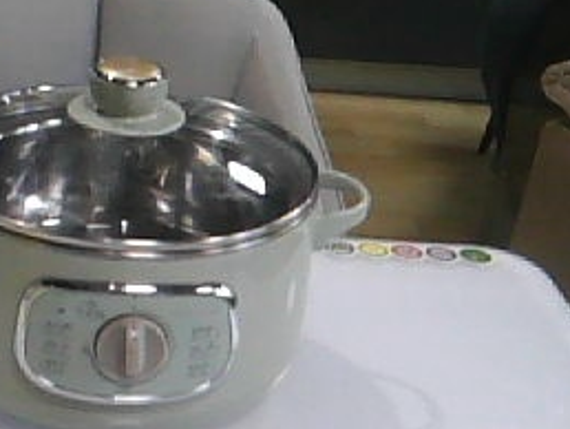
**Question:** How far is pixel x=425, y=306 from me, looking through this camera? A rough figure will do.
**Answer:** Close to 33in.

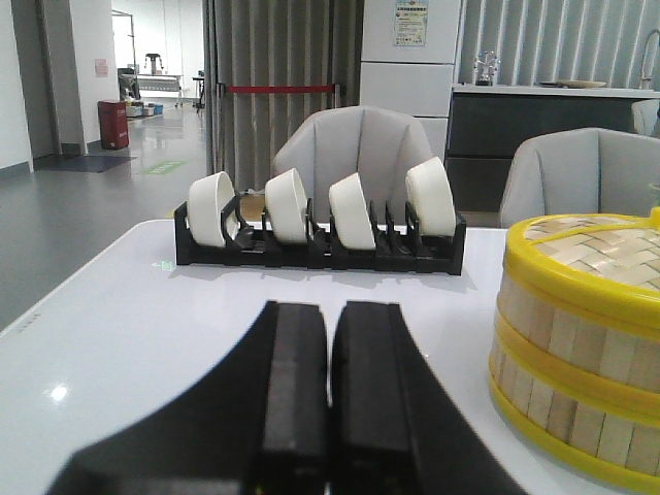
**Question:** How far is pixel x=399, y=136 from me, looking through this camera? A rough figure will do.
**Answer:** Close to 59in.

